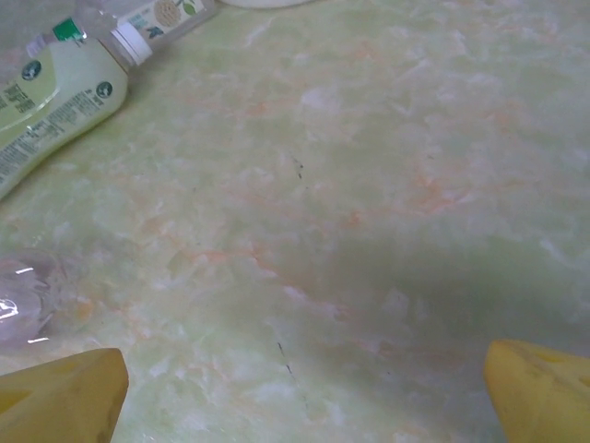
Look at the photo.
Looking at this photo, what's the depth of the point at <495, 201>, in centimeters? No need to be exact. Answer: 21 centimeters
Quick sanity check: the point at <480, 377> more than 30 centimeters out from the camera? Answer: Nope
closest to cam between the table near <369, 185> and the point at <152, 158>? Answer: The table near <369, 185>
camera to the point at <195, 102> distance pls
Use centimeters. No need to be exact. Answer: 30 centimeters
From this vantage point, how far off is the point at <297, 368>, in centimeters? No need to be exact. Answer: 20 centimeters
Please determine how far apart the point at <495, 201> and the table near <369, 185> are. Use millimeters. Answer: 75 millimeters
